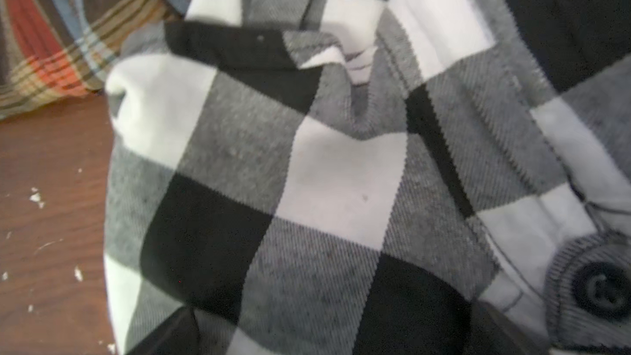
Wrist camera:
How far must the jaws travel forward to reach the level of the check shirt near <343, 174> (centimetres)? 2.5
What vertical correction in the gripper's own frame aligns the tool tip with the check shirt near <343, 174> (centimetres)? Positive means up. 3.7
